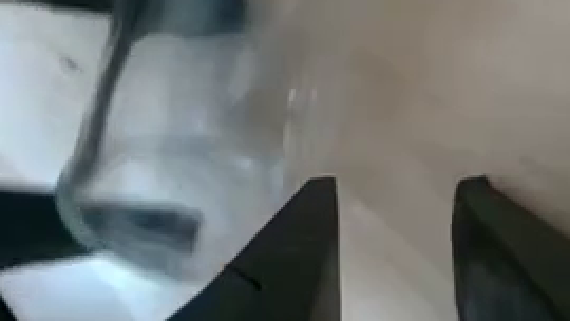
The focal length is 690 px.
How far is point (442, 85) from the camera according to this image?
0.111 m

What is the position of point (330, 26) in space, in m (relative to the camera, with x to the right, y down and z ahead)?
(0.009, -0.026, 0.129)

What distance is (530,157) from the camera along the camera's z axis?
0.333 ft

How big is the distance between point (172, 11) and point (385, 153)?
62 mm

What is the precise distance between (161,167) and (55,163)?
58 millimetres

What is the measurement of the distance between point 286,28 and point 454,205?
0.051 m

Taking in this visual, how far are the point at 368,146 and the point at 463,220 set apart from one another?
0.028 metres

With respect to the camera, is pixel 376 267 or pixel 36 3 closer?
pixel 376 267

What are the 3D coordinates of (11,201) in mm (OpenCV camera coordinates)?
(-47, 7, 125)

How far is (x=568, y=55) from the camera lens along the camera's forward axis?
96mm

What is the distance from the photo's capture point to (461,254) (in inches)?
4.07

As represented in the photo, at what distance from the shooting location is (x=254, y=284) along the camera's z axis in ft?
0.235

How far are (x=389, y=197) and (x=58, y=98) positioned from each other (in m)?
0.118

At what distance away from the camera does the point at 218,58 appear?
5.80 inches

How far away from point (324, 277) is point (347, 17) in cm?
6.7

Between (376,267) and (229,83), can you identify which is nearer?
(376,267)

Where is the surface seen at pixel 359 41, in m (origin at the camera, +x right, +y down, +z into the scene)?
(0.014, -0.022, 0.124)

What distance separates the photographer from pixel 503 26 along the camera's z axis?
0.336ft

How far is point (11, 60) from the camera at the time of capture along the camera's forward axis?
0.222 meters

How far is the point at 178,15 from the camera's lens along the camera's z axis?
5.94 inches
